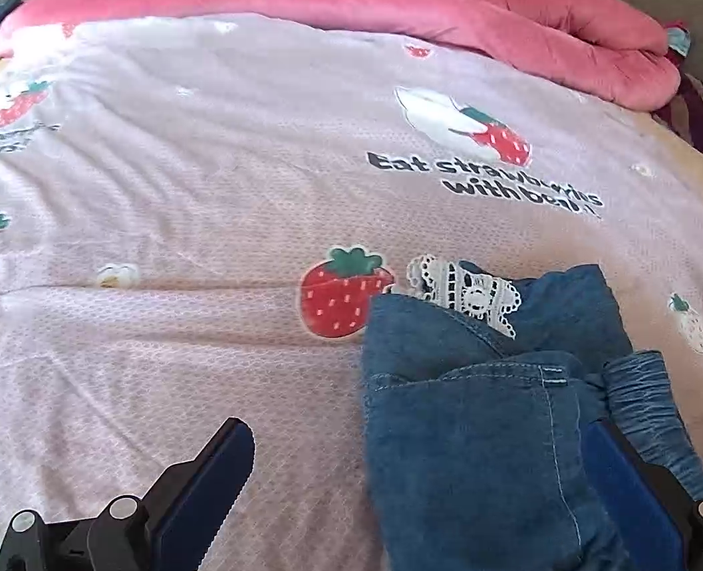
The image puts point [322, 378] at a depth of 8.1 inches.
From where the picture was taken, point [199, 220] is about 10.6 inches away.
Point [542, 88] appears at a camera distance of 21.8 inches.
